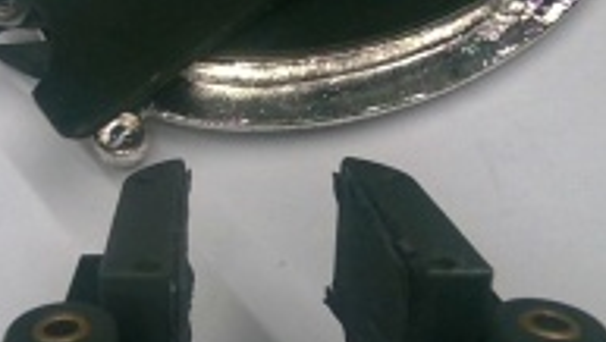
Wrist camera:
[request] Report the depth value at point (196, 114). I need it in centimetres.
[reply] approximately 14.6 centimetres
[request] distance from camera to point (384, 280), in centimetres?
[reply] approximately 7.8 centimetres
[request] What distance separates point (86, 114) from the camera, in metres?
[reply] approximately 0.132 metres
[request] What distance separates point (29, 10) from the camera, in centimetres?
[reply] approximately 15.0 centimetres
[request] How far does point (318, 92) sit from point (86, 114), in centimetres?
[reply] approximately 5.0 centimetres
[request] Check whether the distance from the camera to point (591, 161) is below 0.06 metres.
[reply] no
